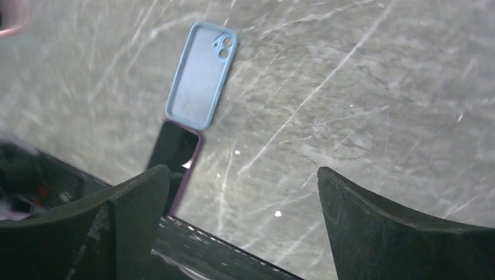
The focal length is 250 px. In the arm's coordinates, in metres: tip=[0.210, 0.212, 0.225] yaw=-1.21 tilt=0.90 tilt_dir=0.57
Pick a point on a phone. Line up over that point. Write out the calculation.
Phone: pixel (177, 144)
Going straight down, the gripper lands at: (287, 151)
Error right in the picture: about -0.166 m
Error up in the picture: about 0.009 m
Picture right, in the arm's axes = (cos(yaw), sin(yaw)) = (cos(-1.21), sin(-1.21)) = (0.353, -0.936)
Picture up, in the arm's axes = (-sin(yaw), cos(yaw)) = (0.936, 0.353)
Move = error right * picture right + error up * picture up = -0.166 * (0.353, -0.936) + 0.009 * (0.936, 0.353) = (-0.050, 0.159) m
New position = tip + move = (0.210, 0.212) + (-0.050, 0.159) = (0.160, 0.371) m
Distance to move = sqrt((-0.050)^2 + 0.159^2) = 0.167 m
Lined up to begin with (within 0.02 m)? 0.167 >= 0.02, so no
